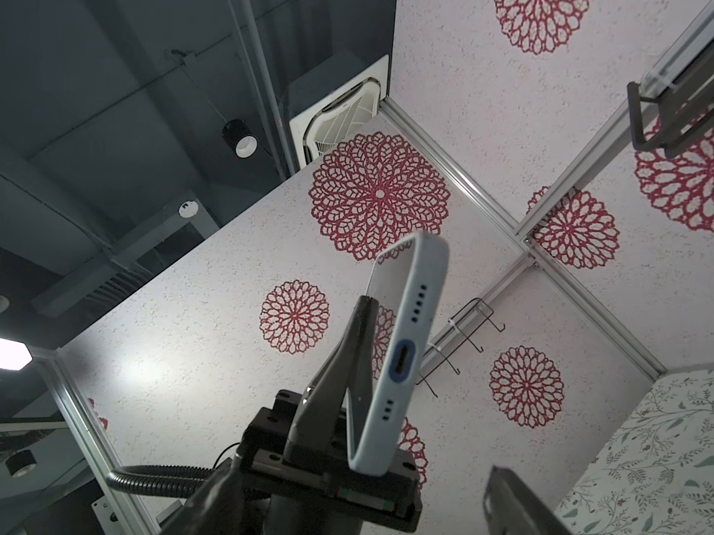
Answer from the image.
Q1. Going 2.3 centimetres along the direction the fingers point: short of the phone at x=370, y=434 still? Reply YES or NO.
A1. NO

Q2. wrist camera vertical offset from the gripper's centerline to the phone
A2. 0.7 centimetres up

